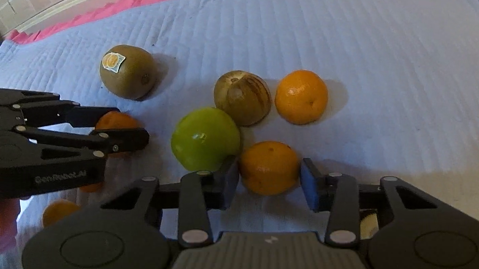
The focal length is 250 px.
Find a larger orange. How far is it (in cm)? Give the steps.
Location: (302, 92)
Edge pixels: (295, 123), (308, 70)
Apparent size = sqrt((308 - 295)^2 + (123 - 70)^2) = 55 px
Actual size: about 4.2 cm
Distance from the camera = focal length * actual size / apparent size = 250 * 4.2 / 55 = 19.1 cm
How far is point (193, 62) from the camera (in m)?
0.246
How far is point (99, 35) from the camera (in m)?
0.301
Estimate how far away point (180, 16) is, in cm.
29.7
